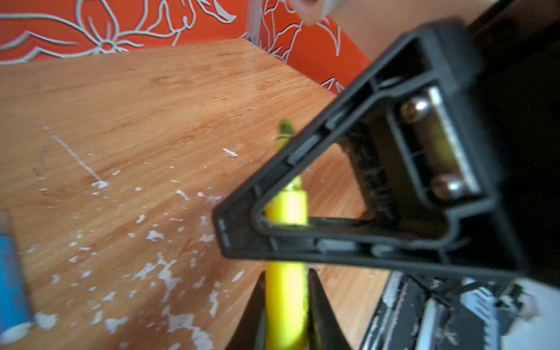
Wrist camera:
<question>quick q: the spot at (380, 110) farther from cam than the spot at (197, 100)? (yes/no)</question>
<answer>no</answer>
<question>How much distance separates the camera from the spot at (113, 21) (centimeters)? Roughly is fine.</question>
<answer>47</answer>
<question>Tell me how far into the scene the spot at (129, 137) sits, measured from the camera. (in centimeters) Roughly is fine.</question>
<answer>32</answer>
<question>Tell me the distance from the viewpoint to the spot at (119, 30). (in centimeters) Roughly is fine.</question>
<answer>48</answer>
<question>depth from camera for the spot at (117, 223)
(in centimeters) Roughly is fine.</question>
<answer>23</answer>
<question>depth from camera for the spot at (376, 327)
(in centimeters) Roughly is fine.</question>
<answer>22</answer>
